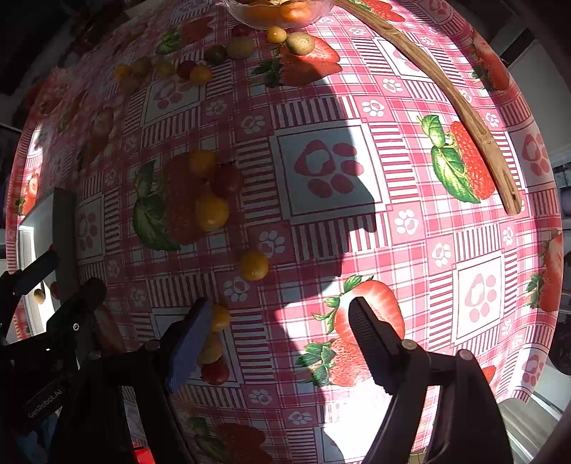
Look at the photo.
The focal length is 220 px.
Is the red fruit at <379, 297> to the left or right of the yellow fruit at <254, 265> in the image?
Answer: right
Does the yellow fruit at <254, 265> exceed the width that fits between gripper fingers opened to 0.04 m?
Answer: no
